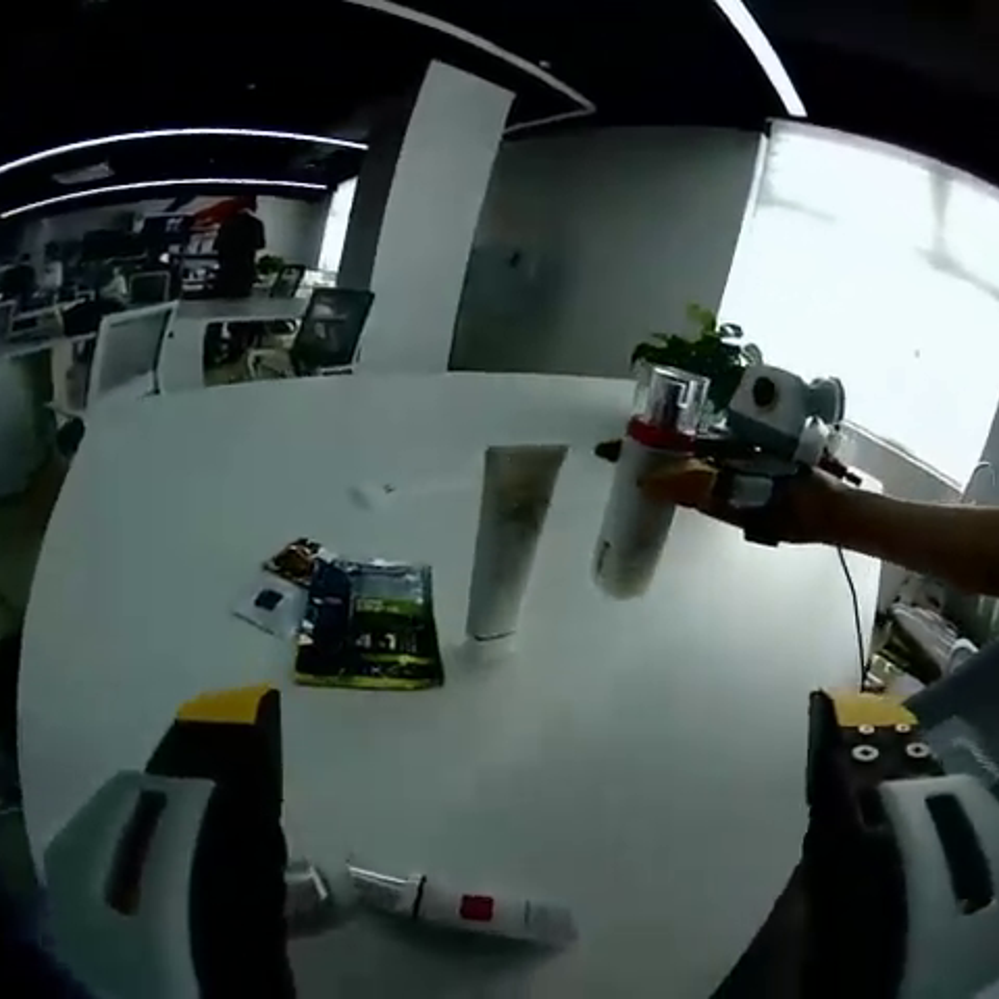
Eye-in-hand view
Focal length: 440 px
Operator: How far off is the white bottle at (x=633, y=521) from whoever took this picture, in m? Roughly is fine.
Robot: approx. 0.28 metres
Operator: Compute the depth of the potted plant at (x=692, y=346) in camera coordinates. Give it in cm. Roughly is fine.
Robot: approx. 103 centimetres
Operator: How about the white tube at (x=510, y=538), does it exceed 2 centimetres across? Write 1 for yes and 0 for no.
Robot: 1
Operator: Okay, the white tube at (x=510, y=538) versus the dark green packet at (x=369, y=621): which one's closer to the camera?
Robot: the white tube
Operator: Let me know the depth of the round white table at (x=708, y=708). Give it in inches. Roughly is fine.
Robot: approx. 13 inches
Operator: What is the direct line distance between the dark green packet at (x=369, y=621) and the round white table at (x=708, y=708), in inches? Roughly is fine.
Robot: approx. 12 inches
